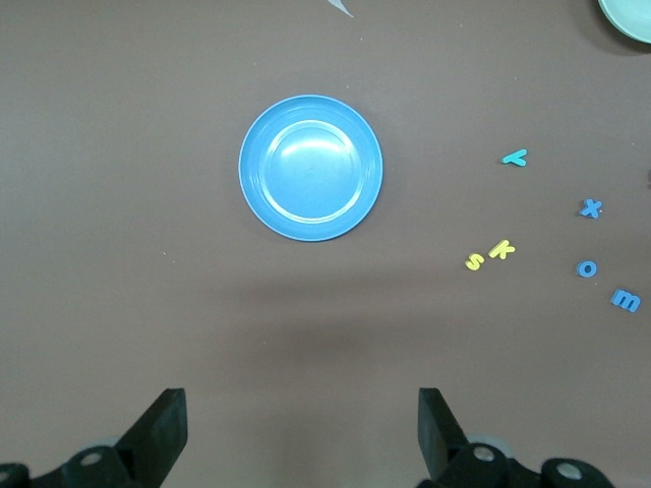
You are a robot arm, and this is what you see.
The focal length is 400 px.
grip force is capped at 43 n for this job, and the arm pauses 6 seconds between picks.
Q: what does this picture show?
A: a gripper's view of a plain surface with a blue plate and some small colourful letters on it.
Q: Does the blue plate seen at column 311, row 169 sit beyond the 30 centimeters mark from the camera? True or false?
A: True.
Q: What is the Euclidean distance between the point at column 34, row 385 and the point at column 100, row 63? A rough figure will do.
A: 51 centimeters.
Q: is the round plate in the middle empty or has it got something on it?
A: it's empty
Q: Calculate the distance from the point at column 133, row 292 to the blue plate seen at column 311, row 169. A rough figure will do.
A: 33 centimeters.
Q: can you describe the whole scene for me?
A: a round blue plate sits on a plain grey-brown surface, with small blue and yellow letters scattered off to the right. part of a pale green-blue dish shows in the top right corner. two dark gripper fingers reach in from the bottom edge.
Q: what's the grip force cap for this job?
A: 43 n
